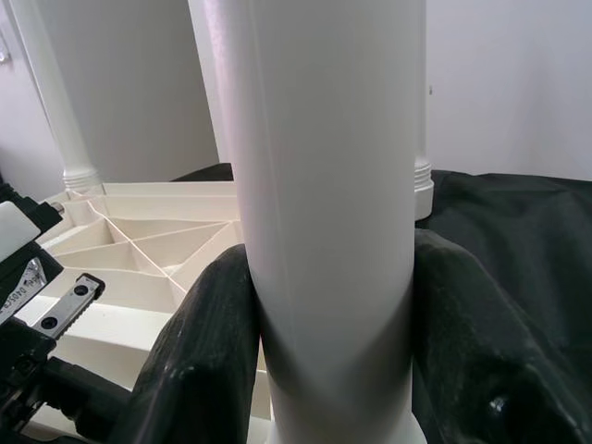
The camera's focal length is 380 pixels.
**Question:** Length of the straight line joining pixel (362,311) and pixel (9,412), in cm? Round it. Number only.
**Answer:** 17

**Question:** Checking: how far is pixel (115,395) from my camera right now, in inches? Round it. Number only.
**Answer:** 7

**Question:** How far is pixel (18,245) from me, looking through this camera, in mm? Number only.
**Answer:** 121

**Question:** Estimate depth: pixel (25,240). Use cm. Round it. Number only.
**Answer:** 12

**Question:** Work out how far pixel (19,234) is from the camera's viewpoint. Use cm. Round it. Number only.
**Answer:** 12

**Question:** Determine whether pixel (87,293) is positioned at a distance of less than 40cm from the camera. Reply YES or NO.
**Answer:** YES

